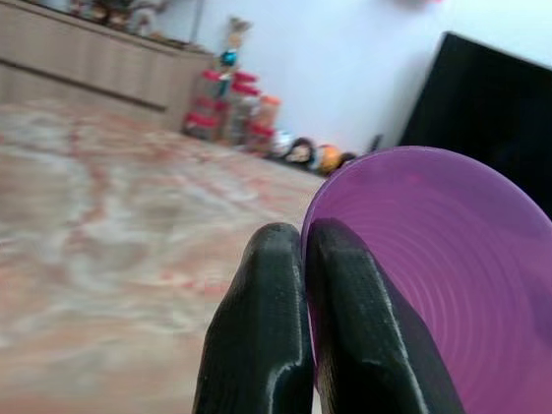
Q: Of the two, point x=539, y=384 and point x=435, y=309, which is closest to the camera? Tell me briefly.
A: Out of point x=539, y=384 and point x=435, y=309, closest to the camera is point x=539, y=384.
Q: Tell me if point x=514, y=211 is farther away than point x=158, y=266.
A: No.
Q: For my depth test, please say which of point x=163, y=132 and point x=370, y=164 is the farther object. Tell me briefly.
A: Between point x=163, y=132 and point x=370, y=164, the object deeper in the scene is point x=163, y=132.
Q: Is point x=228, y=241 out past 1000 mm from the camera?
A: No.
